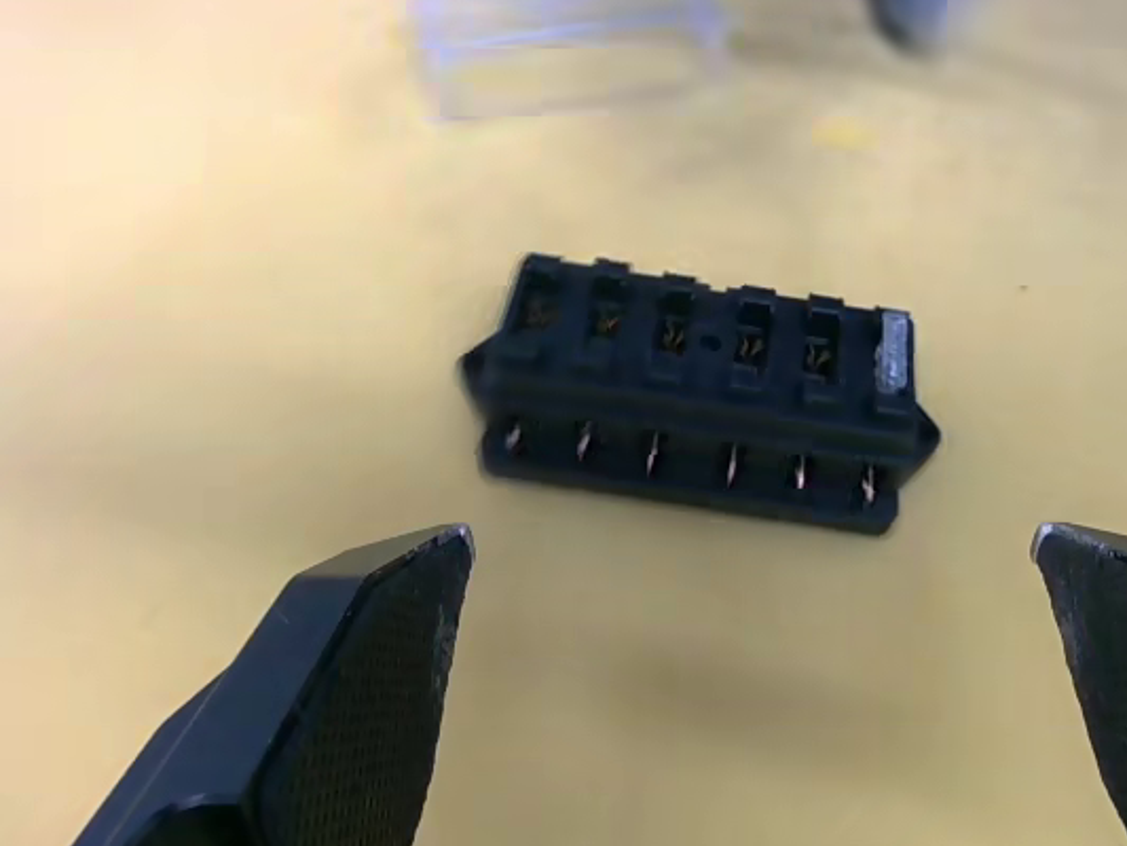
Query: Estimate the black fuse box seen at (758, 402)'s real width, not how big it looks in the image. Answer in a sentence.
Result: It measures about 45 mm.
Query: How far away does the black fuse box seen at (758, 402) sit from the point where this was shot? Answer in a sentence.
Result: The black fuse box seen at (758, 402) sits about 162 mm away.
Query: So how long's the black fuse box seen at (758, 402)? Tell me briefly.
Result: close to 106 mm
